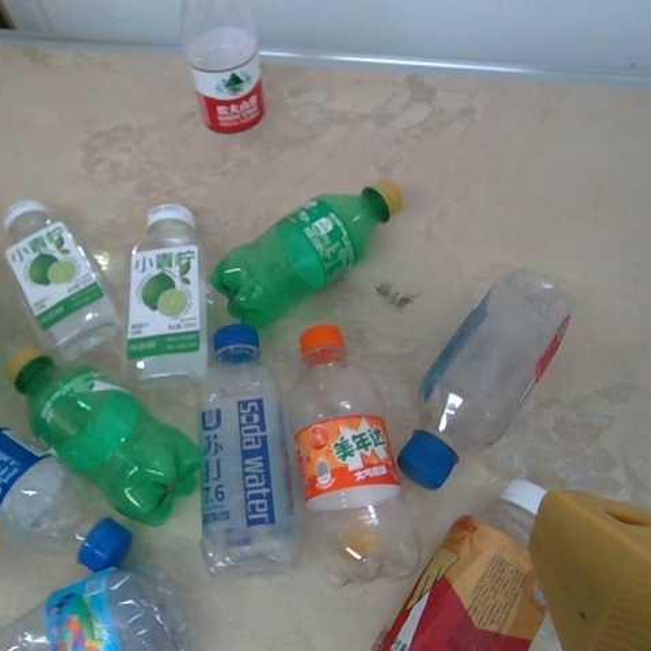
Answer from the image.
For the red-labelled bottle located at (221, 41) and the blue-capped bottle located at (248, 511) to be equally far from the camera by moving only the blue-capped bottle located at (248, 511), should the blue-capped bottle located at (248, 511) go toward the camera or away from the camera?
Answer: away from the camera
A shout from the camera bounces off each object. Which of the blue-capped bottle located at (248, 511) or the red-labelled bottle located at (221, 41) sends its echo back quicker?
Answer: the blue-capped bottle
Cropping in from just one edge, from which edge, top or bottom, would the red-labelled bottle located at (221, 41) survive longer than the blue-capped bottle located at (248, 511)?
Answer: bottom
